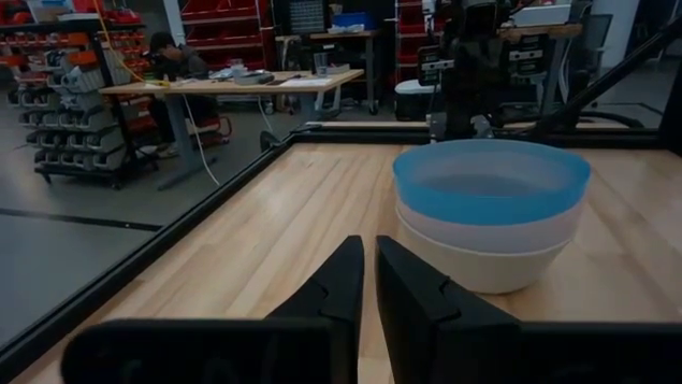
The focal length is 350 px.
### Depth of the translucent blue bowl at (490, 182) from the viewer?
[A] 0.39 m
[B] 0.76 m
[A]

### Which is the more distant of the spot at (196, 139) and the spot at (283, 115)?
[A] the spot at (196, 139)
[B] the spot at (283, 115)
[B]

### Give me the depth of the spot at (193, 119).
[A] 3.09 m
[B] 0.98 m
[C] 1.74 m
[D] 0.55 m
[A]

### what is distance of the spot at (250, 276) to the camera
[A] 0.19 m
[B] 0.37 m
[B]

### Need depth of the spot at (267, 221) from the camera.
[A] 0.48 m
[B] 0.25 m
[A]

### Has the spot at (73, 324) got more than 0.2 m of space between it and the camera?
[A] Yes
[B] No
[A]

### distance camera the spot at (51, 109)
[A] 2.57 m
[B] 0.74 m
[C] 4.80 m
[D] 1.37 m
[A]

